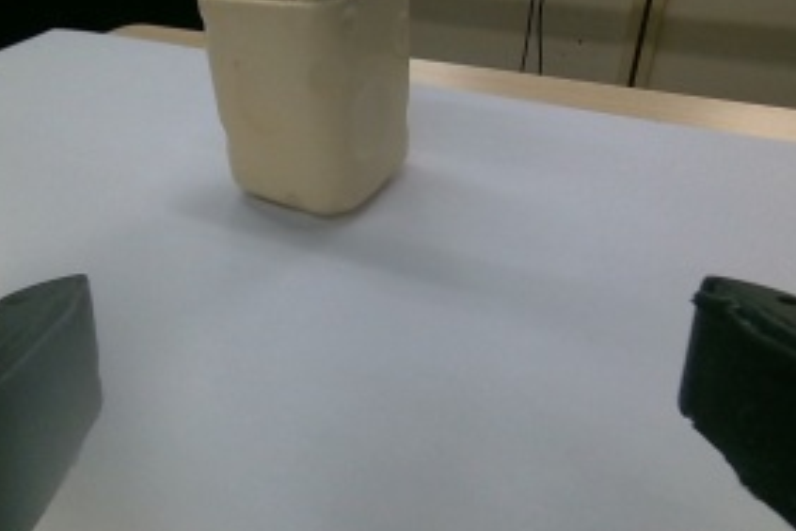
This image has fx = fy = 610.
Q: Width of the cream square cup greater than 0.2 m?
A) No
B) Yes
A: A
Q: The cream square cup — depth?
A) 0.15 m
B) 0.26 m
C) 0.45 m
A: B
